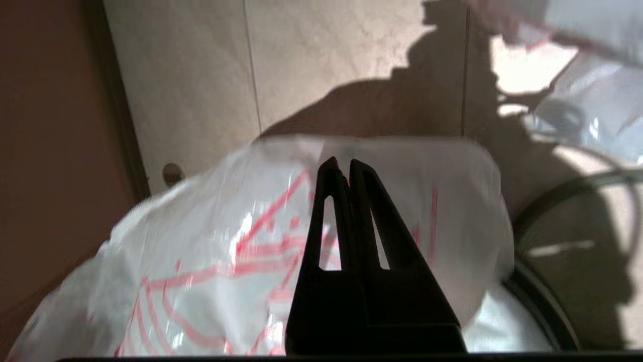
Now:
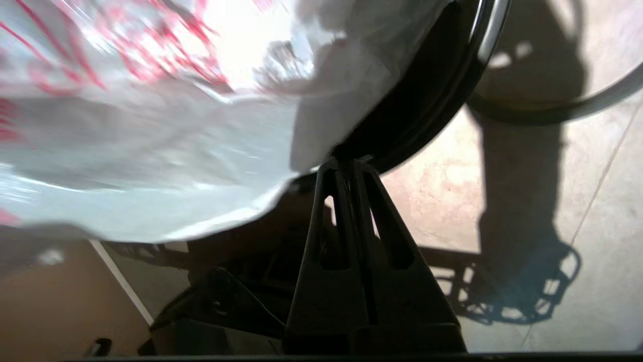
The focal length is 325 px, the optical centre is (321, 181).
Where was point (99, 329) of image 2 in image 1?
out of view
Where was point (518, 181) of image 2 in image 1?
out of view
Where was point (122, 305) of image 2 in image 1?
out of view
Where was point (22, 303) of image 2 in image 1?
out of view
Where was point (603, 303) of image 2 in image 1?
out of view
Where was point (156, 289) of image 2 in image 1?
out of view
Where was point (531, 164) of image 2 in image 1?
out of view
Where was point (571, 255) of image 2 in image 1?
out of view
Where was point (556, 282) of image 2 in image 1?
out of view
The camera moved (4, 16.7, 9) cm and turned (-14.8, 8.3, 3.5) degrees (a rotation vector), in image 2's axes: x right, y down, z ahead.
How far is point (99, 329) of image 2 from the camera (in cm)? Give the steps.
Match in image 1: out of view, so can't triangulate
Depth by eye ≈ 87.0 cm
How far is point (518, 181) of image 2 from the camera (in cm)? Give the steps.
Match in image 1: out of view, so can't triangulate
Depth by eye ≈ 47.1 cm
